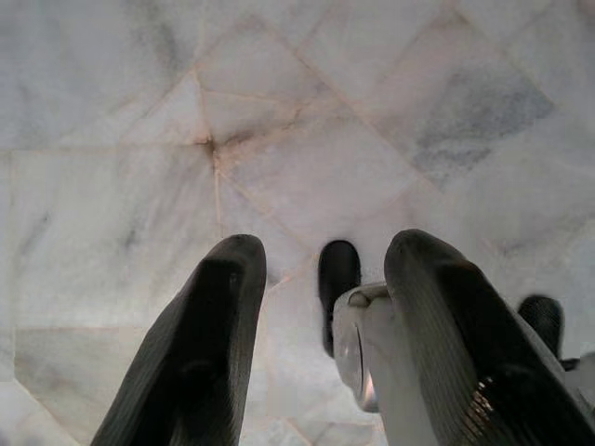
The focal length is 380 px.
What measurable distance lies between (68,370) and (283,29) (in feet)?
2.360

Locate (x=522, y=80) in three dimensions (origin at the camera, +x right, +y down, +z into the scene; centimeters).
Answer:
(38.7, -24.8, 65.8)

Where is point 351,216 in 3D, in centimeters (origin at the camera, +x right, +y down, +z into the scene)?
(8.9, -0.8, 66.0)

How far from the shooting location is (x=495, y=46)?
660 millimetres

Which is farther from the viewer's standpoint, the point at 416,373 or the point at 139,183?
the point at 139,183

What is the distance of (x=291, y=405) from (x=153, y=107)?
22.86 inches

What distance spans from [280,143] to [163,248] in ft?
0.912

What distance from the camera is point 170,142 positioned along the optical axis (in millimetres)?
669

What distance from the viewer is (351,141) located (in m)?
0.662

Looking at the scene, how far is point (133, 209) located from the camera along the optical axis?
671 millimetres

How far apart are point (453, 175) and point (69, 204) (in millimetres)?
684

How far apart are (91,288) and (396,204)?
562mm

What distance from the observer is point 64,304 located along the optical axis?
675mm

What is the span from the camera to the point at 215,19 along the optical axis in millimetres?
672

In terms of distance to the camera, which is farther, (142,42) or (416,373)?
(142,42)

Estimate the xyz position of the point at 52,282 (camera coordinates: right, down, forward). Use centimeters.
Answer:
(-44.7, 10.9, 67.6)

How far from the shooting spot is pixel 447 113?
659 mm

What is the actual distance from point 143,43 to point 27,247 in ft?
1.390

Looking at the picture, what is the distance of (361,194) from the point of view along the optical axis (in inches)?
25.98

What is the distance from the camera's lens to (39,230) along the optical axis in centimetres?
67.5

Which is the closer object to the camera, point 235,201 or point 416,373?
point 416,373
